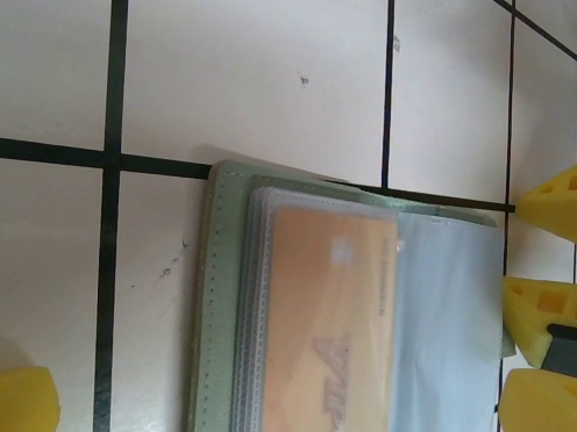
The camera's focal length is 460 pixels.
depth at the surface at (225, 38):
4.8 inches.
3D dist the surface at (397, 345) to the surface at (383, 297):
0.8 inches.
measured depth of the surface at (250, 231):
4.8 inches.
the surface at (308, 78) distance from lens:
5.6 inches.
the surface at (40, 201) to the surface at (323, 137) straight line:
3.4 inches.
